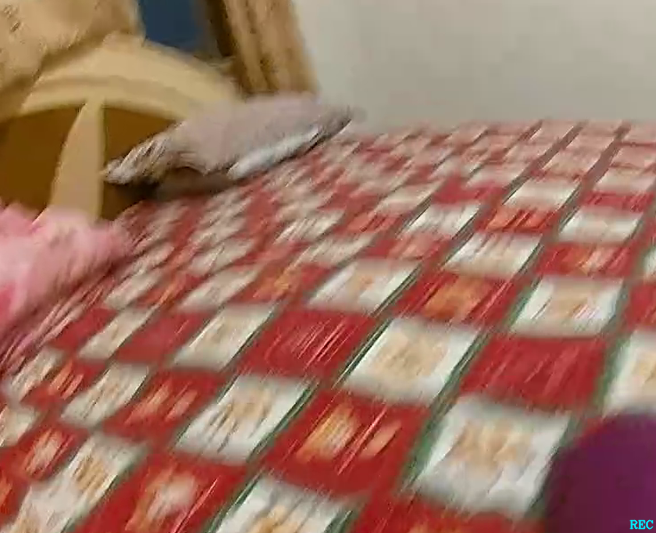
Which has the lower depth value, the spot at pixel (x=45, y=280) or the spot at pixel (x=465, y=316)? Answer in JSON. {"answer": "spot at pixel (x=465, y=316)"}
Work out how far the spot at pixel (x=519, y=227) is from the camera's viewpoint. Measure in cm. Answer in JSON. {"answer_cm": 59.0}
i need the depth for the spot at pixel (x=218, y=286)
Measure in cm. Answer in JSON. {"answer_cm": 64.2}
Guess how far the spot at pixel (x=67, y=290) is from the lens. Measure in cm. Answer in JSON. {"answer_cm": 77.7}
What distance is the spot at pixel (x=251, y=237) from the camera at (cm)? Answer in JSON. {"answer_cm": 79.9}
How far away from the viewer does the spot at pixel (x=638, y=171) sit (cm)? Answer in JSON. {"answer_cm": 72.9}
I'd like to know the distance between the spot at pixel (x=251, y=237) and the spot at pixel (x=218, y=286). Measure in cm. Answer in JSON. {"answer_cm": 17.0}
